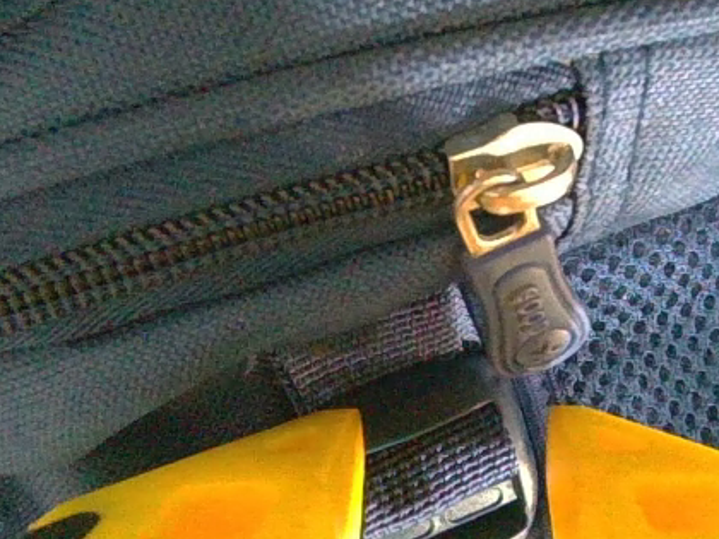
Horizontally, is the gripper on the left of the closed zipper at pixel (161, 257)? Return a boolean. false
Taking the black strap buckle at pixel (435, 454) as the reference point, is the closed zipper at pixel (161, 257) to the right or to the left in the picture? left
Which way, up or down in the image, would the black strap buckle at pixel (435, 454) have to slide to end up at the closed zipper at pixel (161, 257)? up
